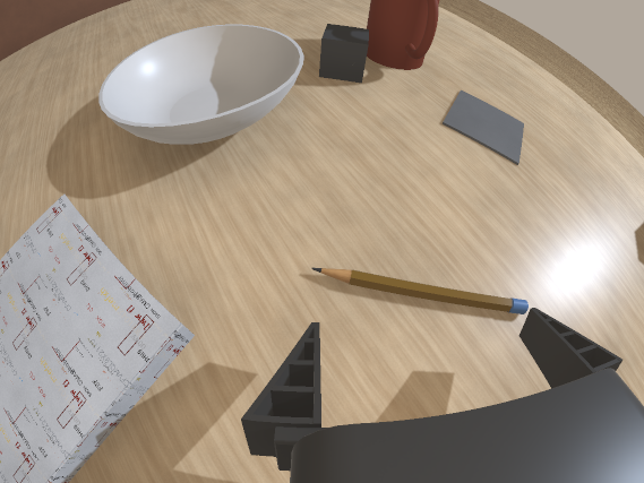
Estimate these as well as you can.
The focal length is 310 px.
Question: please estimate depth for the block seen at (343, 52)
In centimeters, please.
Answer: 25.9 cm

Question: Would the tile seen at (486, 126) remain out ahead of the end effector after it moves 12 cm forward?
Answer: Yes

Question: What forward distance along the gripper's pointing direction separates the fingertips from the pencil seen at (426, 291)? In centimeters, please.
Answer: 3.4 cm

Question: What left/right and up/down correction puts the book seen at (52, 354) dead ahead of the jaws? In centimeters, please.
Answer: 18.1 cm to the left; 1.2 cm down

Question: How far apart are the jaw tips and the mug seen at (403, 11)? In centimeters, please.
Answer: 28.3 cm

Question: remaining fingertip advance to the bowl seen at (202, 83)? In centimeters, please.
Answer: 19.1 cm

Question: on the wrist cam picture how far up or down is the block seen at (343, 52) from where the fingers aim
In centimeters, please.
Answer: 14.0 cm up

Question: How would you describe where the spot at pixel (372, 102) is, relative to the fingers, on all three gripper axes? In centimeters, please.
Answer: 0.0 cm to the left; 9.4 cm up; 18.4 cm forward

